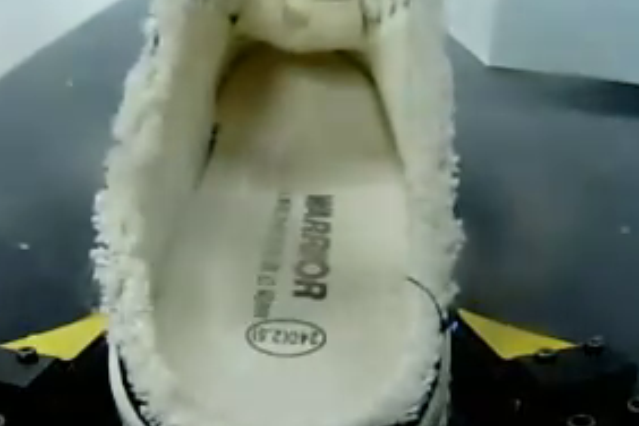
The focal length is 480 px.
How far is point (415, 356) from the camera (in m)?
0.078
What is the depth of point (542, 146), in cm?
24.1
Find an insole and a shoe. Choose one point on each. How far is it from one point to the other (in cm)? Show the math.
Insole: at (282, 295), depth ≈ 11.1 cm
Shoe: at (277, 250), depth ≈ 12.6 cm
Gap across the image ≈ 0.8 cm
Depth gap = 12.6 − 11.1 = 1.5 cm
Total distance = √(gap across the image² + depth gap²) = √(0.8² + 1.5²) = 1.7 cm
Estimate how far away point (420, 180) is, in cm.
9.9
